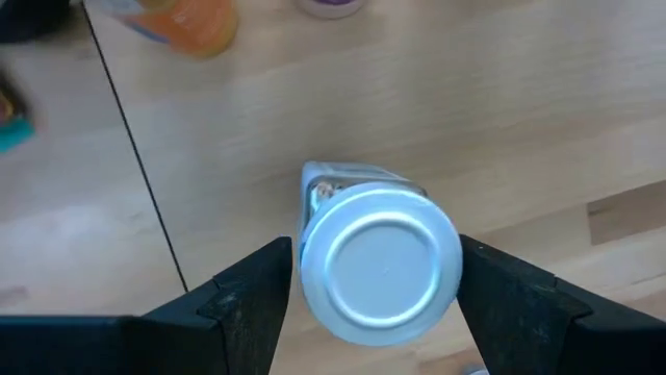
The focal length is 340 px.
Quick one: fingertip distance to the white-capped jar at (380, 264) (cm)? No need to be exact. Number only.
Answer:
2
